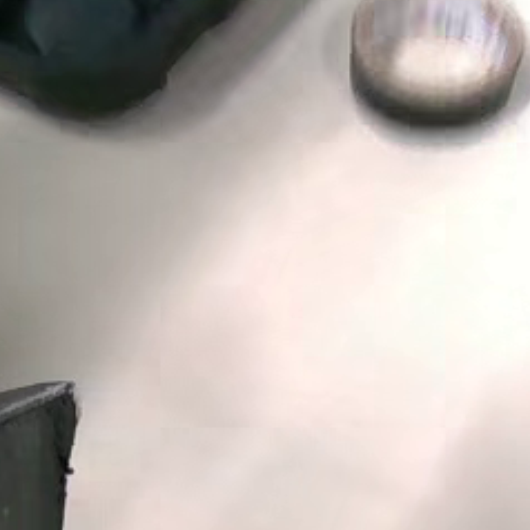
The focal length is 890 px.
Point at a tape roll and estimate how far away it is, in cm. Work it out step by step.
Pixel: (437, 45)
Edges: (350, 50), (524, 50)
Apparent span = 524 - 350 = 174 px
True span ≈ 4.9 cm
Depth = focal length · true span / apparent span = 890 · 4.9 / 174 = 25.1 cm
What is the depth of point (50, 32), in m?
0.251
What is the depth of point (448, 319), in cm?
22.8
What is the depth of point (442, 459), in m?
0.212
